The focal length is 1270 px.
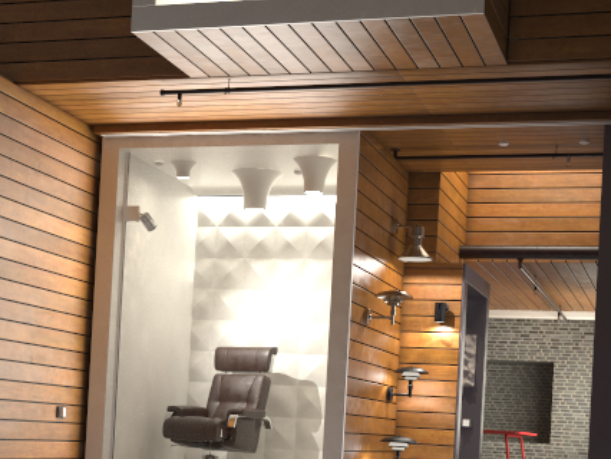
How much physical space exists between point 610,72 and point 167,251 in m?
4.26

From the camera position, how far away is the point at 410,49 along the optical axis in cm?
752

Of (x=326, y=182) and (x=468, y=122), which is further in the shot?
(x=326, y=182)

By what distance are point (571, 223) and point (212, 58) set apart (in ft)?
16.7

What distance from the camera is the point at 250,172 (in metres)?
10.3

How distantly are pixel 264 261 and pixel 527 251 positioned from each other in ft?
7.87

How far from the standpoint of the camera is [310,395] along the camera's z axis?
35.3 ft

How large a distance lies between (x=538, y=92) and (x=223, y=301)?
12.7ft

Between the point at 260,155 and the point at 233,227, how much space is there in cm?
155

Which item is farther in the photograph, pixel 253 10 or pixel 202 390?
pixel 202 390

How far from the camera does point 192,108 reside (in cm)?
908

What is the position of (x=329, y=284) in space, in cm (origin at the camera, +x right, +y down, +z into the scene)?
(20, 47, 1089)

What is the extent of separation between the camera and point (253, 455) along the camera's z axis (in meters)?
10.8

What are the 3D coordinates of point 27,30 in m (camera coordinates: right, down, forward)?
(-1.86, -1.31, 8.70)

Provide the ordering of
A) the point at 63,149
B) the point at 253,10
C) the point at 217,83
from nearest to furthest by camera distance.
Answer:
the point at 253,10 < the point at 217,83 < the point at 63,149

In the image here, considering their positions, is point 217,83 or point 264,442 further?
point 264,442

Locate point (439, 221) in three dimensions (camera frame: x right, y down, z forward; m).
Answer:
(1.13, -0.06, 10.87)

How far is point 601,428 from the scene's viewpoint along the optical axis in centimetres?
857

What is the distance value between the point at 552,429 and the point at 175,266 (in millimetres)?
8738

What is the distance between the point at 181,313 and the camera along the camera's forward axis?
10.9 meters

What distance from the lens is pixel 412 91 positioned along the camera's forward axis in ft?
27.5

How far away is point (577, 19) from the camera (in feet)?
25.1

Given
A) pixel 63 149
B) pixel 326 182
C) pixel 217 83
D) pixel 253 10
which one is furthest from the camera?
pixel 326 182
